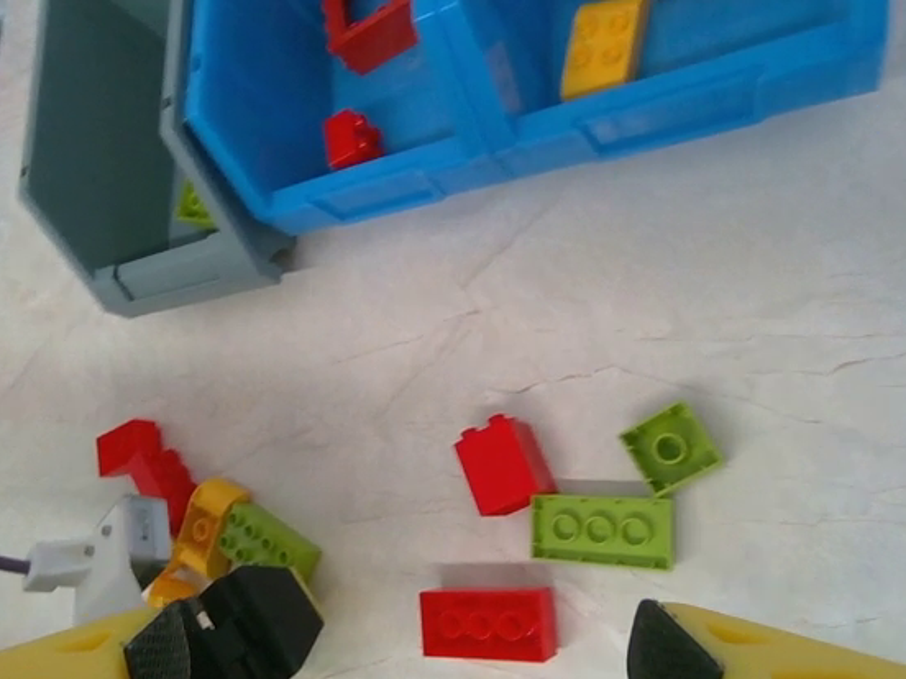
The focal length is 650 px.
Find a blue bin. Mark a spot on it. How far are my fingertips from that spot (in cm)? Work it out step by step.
Where the fingertips would meet: at (406, 639), depth ≈ 9.3 cm
Blue bin: at (466, 110), depth ≈ 29.2 cm
Forward = object depth - fingertip depth = 29.2 - 9.3 = 19.9 cm
Right of the fingertips ≈ 3.1 cm
Down from the fingertips ≈ -16.5 cm
Total distance = √(forward² + right² + down²) = √(19.9² + 3.1² + (-16.5)²) = 26.0 cm
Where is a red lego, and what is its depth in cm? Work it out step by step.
Location: (507, 624)
Opposite edges: (422, 626), (555, 624)
Size in pixels = √((555 - 422)² + (626 - 624)²) = 133 px
Real size ≈ 6.6 cm
Depth = focal length × real size / size in pixels = 650 × 6.6 / 133 = 32.3 cm
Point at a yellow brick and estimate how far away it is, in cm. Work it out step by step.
Location: (603, 58)
Opposite edges: (570, 43), (639, 57)
Size in pixels = √((639 - 570)² + (57 - 43)²) = 70 px
Real size ≈ 3.6 cm
Depth = focal length × real size / size in pixels = 650 × 3.6 / 70 = 33.4 cm
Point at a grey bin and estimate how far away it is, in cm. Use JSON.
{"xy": [102, 179], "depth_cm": 46.1}
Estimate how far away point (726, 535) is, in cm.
27.9
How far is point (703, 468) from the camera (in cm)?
26.8
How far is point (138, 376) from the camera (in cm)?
50.9
